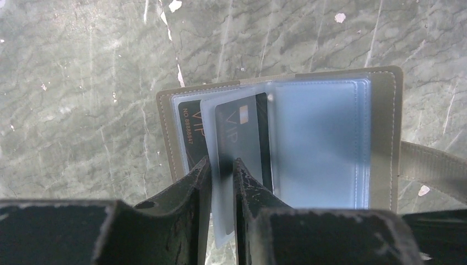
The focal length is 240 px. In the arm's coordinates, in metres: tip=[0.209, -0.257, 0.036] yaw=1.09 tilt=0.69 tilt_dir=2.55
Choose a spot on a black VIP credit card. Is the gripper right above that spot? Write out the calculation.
Black VIP credit card: at (245, 130)
Where the gripper would land: (223, 161)
Gap right in the image ≈ 0.014 m
Gap up in the image ≈ 0.019 m
Image right, in the arm's axes = (cos(yaw), sin(yaw)) = (cos(1.09), sin(1.09)) = (0.462, 0.887)
Image up, in the arm's axes = (-sin(yaw), cos(yaw)) = (-0.887, 0.462)
Move = gap right × image right + gap up × image up = 0.014 × (0.462, 0.887) + 0.019 × (-0.887, 0.462) = (-0.010, 0.021) m
New position = tip + move = (0.209, -0.257) + (-0.010, 0.021) = (0.199, -0.236) m
Distance to move = √((-0.010)² + 0.021²) = 0.023 m
Lined up (within 0.02 m)? 0.023 ≥ 0.02, so no
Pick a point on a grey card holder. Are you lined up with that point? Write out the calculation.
Grey card holder: at (394, 138)
Where the gripper would land: (223, 161)
Gap right in the image ≈ 0.088 m
Gap up in the image ≈ 0.020 m
Image right, in the arm's axes = (cos(yaw), sin(yaw)) = (cos(1.09), sin(1.09)) = (0.462, 0.887)
Image up, in the arm's axes = (-sin(yaw), cos(yaw)) = (-0.887, 0.462)
Move = gap right × image right + gap up × image up = 0.088 × (0.462, 0.887) + 0.020 × (-0.887, 0.462) = (0.023, 0.087) m
New position = tip + move = (0.209, -0.257) + (0.023, 0.087) = (0.232, -0.170) m
Distance to move = √(0.023² + 0.087²) = 0.090 m
Lined up (within 0.02 m)? 0.090 ≥ 0.02, so no
